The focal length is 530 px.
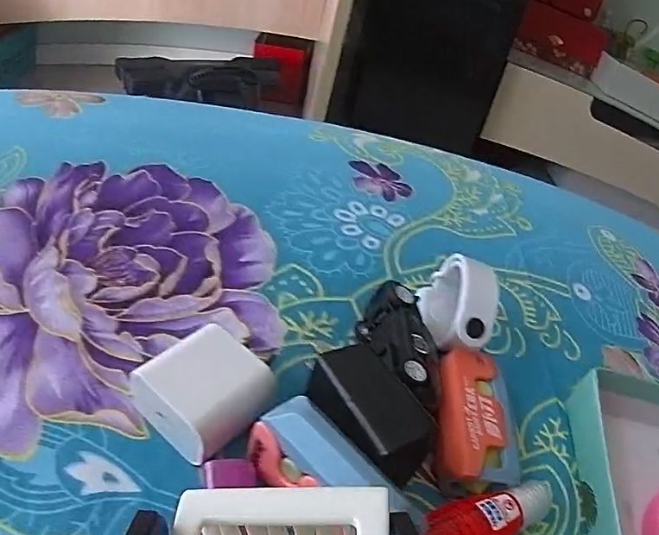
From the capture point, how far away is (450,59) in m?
1.192

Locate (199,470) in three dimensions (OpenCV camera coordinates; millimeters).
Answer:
(-50, 77, 187)

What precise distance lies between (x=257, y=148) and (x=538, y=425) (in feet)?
0.845

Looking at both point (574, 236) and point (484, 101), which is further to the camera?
point (484, 101)

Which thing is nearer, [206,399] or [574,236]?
[206,399]

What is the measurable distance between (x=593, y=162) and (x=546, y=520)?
4.573 feet

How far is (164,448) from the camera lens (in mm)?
191

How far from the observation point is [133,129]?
14.43 inches

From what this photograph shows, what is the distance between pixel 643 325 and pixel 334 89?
1190mm

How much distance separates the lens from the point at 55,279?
24.3 centimetres

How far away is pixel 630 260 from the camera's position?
0.394 meters

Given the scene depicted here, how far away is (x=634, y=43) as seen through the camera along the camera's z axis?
1.434 meters

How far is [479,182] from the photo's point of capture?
15.99 inches

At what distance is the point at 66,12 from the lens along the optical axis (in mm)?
1229

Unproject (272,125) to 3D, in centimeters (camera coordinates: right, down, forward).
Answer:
(-4.2, -11.2, 40.4)

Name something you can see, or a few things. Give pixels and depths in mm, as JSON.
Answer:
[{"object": "blue case", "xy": [317, 450], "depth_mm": 168}, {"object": "white charger cube", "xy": [200, 388], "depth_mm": 189}, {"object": "black toy car", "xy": [399, 328], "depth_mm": 235}, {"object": "black box", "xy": [368, 414], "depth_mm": 183}]

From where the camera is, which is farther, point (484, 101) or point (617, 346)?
point (484, 101)

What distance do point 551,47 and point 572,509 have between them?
1447mm
